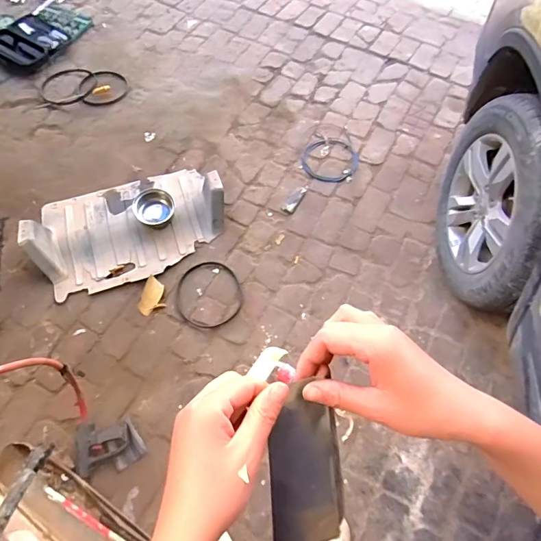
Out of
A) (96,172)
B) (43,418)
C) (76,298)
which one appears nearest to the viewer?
(43,418)

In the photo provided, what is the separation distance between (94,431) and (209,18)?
85.62 inches

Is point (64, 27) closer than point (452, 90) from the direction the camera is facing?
No

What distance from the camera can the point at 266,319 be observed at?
1515 millimetres

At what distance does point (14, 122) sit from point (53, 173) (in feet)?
1.236

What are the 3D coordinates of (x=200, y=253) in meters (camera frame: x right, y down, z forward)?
(-0.277, -0.069, 1.648)

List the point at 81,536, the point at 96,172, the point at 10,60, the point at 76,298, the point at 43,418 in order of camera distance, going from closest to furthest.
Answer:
1. the point at 81,536
2. the point at 43,418
3. the point at 76,298
4. the point at 96,172
5. the point at 10,60

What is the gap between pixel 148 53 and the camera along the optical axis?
2.169m

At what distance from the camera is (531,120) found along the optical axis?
1120mm

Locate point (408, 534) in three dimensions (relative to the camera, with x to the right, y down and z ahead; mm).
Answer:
(407, 778, 1229)

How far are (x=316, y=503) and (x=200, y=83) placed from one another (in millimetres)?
2116

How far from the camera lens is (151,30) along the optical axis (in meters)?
2.267

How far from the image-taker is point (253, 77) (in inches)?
83.74

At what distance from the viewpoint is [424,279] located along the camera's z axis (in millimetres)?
1603

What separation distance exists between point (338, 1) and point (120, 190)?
1720 millimetres

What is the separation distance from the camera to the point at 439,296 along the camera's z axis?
5.175 ft

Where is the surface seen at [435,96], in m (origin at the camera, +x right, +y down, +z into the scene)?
(0.795, -0.841, 2.014)

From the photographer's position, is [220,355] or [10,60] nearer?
[220,355]

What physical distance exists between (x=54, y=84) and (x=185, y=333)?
147.0cm

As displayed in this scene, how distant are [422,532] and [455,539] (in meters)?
0.097

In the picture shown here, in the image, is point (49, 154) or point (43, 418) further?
point (49, 154)

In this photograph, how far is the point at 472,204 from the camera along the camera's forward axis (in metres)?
1.410

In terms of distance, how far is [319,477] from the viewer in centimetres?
33.5
